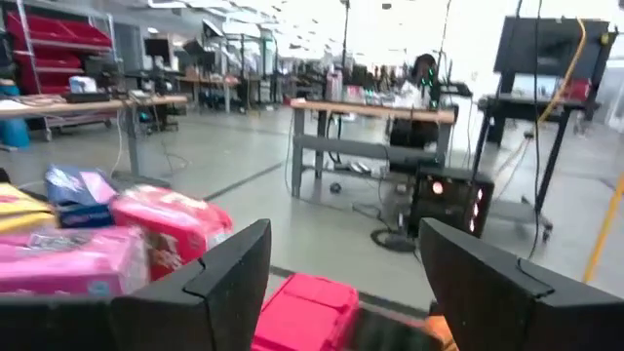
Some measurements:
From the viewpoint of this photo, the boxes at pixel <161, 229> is 0.6 feet away.
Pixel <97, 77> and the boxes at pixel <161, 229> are 9.6 feet apart.
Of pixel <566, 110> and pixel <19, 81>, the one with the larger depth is pixel <19, 81>.
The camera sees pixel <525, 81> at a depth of 8.1 feet.
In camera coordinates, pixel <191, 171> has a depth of 10.5 feet.
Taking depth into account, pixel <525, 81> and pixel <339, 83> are 4.8 feet apart.
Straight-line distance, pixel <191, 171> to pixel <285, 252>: 5.8 feet.
